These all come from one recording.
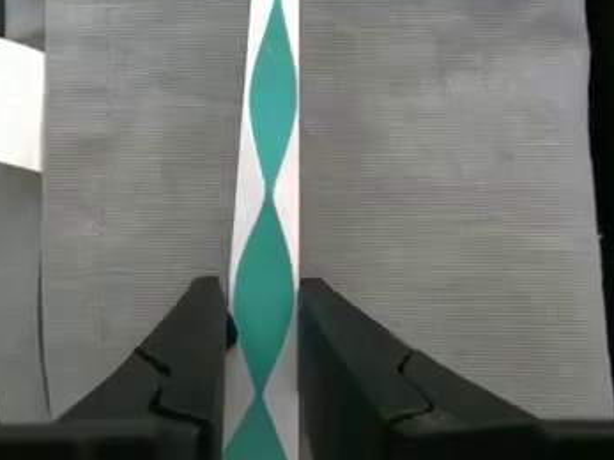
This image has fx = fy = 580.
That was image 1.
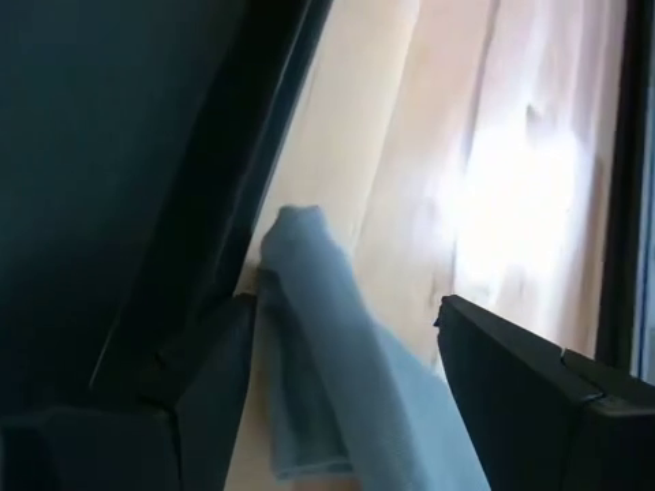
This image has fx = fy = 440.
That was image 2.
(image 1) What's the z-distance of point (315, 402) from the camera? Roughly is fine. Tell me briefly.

The picture puts point (315, 402) at a depth of 9 centimeters.

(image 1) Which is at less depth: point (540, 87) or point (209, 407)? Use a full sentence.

Between point (540, 87) and point (209, 407), the one that comes first in depth is point (209, 407).

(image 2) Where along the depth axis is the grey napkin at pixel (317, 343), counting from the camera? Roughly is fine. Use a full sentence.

In camera coordinates, the grey napkin at pixel (317, 343) has a depth of 12 centimeters.

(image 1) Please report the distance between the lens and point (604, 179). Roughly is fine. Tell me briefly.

The camera sees point (604, 179) at a depth of 13 centimeters.

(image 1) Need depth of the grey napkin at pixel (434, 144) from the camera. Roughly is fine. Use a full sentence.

The grey napkin at pixel (434, 144) has a depth from the camera of 13 centimeters.

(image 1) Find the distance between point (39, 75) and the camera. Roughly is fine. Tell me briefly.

The picture puts point (39, 75) at a depth of 12 centimeters.

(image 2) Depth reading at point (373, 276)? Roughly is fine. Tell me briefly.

From the lens, point (373, 276) is about 18 centimeters away.

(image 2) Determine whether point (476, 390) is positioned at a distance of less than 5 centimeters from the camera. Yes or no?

no

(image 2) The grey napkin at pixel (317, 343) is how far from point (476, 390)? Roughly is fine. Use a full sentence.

As the crow flies, point (476, 390) to the grey napkin at pixel (317, 343) is 5 centimeters.

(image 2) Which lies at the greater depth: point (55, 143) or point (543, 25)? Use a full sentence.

Comparing how far point (55, 143) and point (543, 25) are from the camera, the farther is point (543, 25).

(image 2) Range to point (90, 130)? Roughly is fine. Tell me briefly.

Point (90, 130) sits 12 centimeters from the camera.

